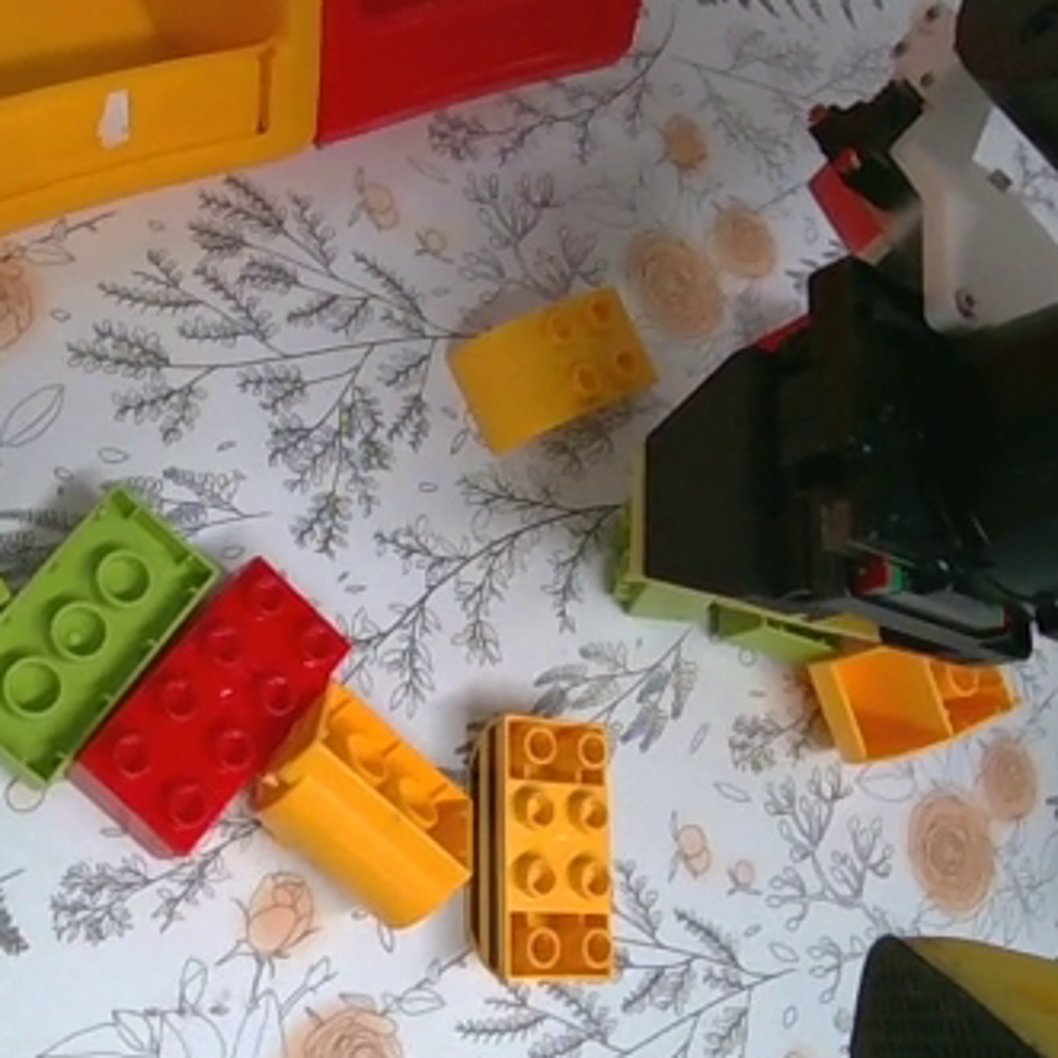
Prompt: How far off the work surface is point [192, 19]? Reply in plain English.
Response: Measured up from the work surface, point [192, 19] is at 2.0 centimetres.

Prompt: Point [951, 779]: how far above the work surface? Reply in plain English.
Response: Measured up from the work surface, point [951, 779] is at 0.0 centimetres.

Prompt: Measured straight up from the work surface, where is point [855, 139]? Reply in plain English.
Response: Relative to the work surface, the height of point [855, 139] is 10.5 centimetres.

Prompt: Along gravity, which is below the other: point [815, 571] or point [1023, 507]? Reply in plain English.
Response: Of point [815, 571] and point [1023, 507], point [815, 571] is lower.

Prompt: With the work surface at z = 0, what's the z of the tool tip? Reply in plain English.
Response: The tool tip's height over the work surface is 19.2 centimetres.

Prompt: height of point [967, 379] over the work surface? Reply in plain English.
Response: Measured up from the work surface, point [967, 379] is at 13.0 centimetres.

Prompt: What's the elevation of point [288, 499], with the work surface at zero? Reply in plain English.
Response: Relative to the work surface, the height of point [288, 499] is 0.0 centimetres.

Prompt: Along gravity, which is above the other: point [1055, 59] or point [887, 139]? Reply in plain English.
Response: Of point [1055, 59] and point [887, 139], point [1055, 59] is higher.

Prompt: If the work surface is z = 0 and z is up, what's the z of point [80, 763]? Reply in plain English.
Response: Relative to the work surface, the height of point [80, 763] is 1.8 centimetres.

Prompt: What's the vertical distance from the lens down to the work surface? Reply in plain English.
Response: The lens's height over the work surface is 27.9 centimetres.

